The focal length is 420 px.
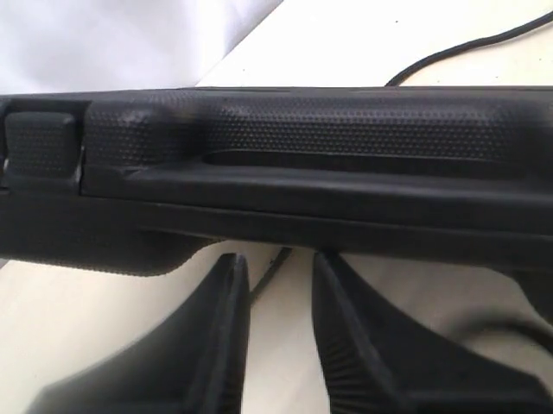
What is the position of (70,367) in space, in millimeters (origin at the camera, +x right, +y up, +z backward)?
(-80, -70, -167)

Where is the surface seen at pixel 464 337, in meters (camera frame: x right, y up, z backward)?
(0.059, -0.047, -0.135)

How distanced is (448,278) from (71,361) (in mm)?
142

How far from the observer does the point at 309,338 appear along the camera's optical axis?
0.472ft

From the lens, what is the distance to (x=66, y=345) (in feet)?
0.540

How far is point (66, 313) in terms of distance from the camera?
0.163 meters

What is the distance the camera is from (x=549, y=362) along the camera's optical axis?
13.0 centimetres

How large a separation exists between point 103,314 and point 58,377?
37mm

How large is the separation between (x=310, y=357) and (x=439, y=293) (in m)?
0.048

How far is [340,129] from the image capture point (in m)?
0.089

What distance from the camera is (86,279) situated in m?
0.163

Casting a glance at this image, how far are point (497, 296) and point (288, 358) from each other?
0.229 ft

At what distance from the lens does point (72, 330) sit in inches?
6.42

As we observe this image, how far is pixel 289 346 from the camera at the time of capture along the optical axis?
14.5cm

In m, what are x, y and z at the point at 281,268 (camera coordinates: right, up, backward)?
(0.002, -0.028, -0.145)

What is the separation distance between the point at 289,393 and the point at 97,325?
7.5cm

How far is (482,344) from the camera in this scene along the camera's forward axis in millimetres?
134

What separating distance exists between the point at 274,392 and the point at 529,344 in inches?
3.26
